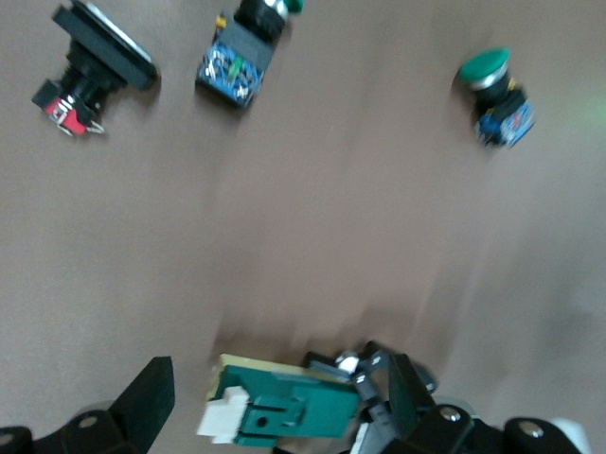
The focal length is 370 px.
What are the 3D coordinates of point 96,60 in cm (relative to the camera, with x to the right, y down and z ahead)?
(-11.1, -8.9, 19.2)

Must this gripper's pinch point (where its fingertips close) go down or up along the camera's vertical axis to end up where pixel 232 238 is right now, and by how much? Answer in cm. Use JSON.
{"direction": "up", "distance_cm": 5.2}

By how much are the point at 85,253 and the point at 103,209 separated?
0.03 meters

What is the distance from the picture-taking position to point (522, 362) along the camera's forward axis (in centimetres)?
43.1

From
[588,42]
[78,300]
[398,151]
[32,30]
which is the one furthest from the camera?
[588,42]

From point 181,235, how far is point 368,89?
0.18 m

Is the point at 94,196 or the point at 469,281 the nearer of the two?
the point at 94,196

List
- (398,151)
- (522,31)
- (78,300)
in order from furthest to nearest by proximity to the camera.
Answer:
(522,31) → (398,151) → (78,300)

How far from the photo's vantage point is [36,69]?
0.20m

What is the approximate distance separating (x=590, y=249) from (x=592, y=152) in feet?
0.38

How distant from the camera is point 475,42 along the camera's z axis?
1.020 ft

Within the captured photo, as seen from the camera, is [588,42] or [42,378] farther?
[588,42]

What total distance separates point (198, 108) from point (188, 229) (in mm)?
82

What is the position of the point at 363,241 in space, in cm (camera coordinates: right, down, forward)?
(4.9, 1.1, 31.1)

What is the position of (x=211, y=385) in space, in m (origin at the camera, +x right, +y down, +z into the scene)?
(-0.073, 0.122, 0.283)

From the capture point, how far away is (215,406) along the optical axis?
0.24 metres

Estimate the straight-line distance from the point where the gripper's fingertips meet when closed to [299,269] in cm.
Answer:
13.3

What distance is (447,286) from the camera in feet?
1.18

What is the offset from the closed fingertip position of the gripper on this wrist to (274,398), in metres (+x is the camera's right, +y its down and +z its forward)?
(-0.011, 0.060, 0.094)

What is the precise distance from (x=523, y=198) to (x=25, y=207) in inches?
16.58

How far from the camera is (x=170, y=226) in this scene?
250 millimetres

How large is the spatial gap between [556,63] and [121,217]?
409mm

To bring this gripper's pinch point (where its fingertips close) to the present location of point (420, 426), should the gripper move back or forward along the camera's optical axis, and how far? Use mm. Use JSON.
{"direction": "back", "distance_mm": 64}

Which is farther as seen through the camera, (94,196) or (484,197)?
(484,197)

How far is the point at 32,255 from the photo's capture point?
0.22m

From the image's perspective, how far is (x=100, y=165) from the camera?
0.741ft

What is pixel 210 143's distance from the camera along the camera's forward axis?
247mm
